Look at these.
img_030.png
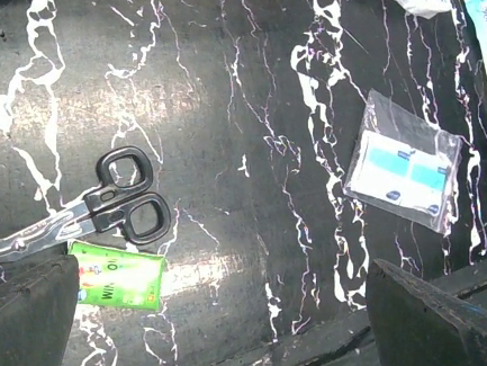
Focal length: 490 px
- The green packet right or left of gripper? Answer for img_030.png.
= left
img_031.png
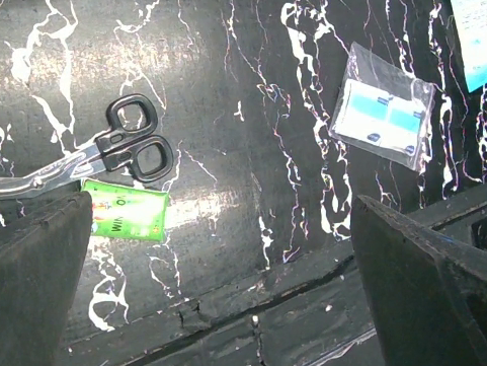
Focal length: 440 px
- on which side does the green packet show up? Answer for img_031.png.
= left
